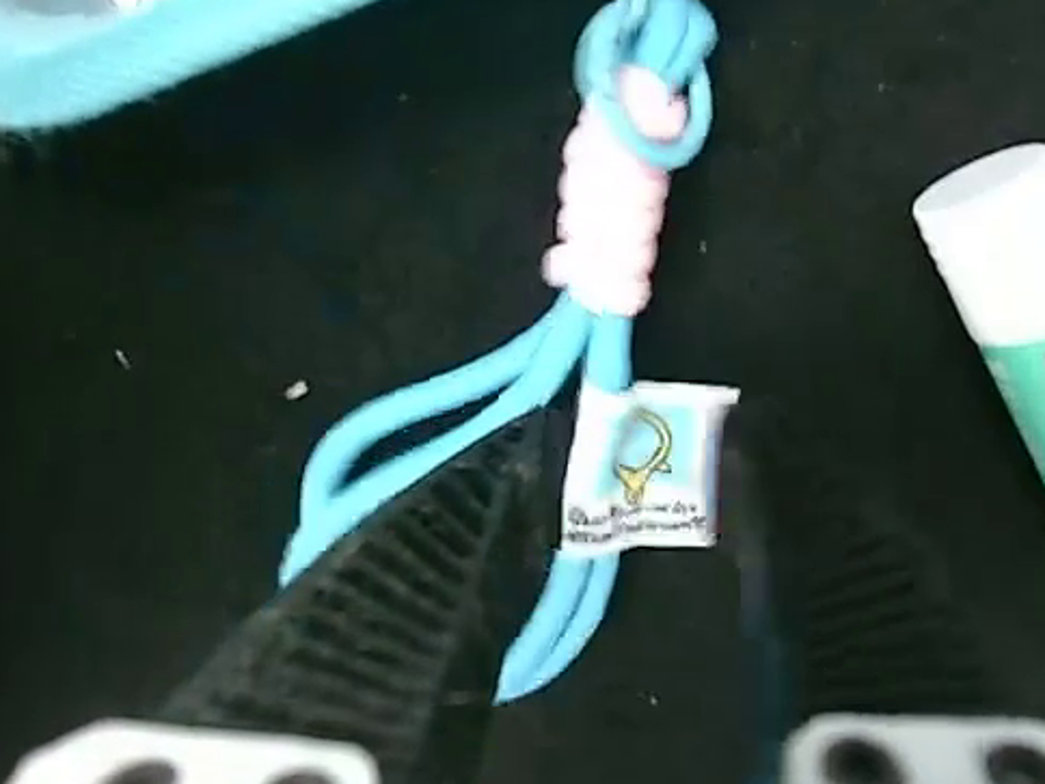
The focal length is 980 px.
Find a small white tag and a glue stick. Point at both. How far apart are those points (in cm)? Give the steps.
Small white tag: pixel (644, 454), depth ≈ 15.5 cm
Glue stick: pixel (1005, 227), depth ≈ 13.0 cm
Offset across the image ≈ 5.8 cm
Depth offset = 15.5 − 13.0 = 2.5 cm
Straight-line distance = √(offset across the image² + depth offset²) = √(5.8² + 2.5²) = 6.3 cm
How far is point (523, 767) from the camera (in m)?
0.179
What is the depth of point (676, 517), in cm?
15.8
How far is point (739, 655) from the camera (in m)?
0.171
